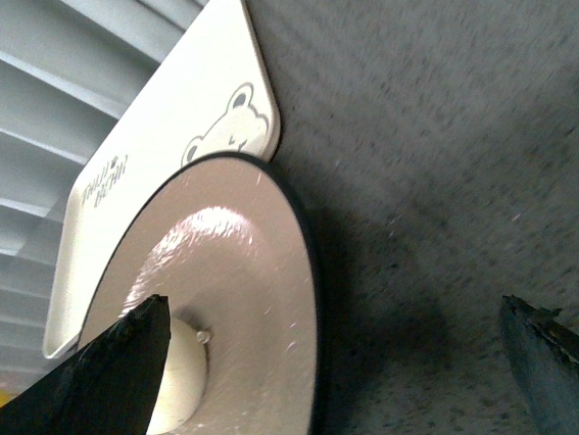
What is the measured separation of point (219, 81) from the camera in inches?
14.03

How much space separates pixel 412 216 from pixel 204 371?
128 mm

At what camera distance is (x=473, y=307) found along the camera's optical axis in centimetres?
14.6

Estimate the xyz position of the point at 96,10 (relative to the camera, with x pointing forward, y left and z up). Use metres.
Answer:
(0.451, 0.216, 0.232)

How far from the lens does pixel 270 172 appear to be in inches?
7.15

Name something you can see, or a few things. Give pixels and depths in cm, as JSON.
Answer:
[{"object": "tray", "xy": [169, 160], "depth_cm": 38.3}, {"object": "plate", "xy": [239, 274], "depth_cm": 21.4}, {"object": "bun", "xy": [181, 384], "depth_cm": 19.5}]

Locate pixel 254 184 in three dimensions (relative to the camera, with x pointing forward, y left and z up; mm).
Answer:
(191, 16, 16)

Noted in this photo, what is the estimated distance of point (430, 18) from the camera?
207 millimetres

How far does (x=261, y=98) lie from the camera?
0.294m

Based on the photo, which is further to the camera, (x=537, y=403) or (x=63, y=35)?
(x=63, y=35)

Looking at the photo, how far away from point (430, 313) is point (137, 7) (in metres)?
0.466

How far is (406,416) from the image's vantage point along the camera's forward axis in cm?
15.0

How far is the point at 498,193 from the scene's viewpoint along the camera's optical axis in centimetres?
15.3

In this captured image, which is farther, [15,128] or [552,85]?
[15,128]

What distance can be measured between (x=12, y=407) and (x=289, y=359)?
4.11 inches

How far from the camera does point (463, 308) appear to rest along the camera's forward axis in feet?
0.486

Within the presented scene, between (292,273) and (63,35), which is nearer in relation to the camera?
(292,273)

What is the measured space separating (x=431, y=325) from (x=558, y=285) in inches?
1.78
